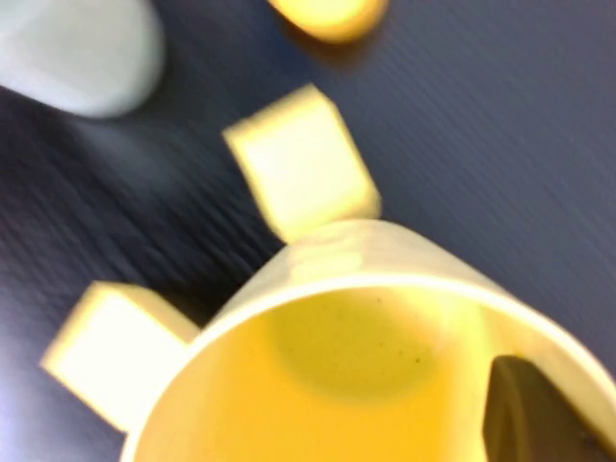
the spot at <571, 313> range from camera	22.7 cm
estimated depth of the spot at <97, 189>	24.9 cm
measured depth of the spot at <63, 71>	19.6 cm
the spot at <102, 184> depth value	24.9 cm
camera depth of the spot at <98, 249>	24.6 cm
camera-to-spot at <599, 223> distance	23.0 cm
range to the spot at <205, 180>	24.6 cm
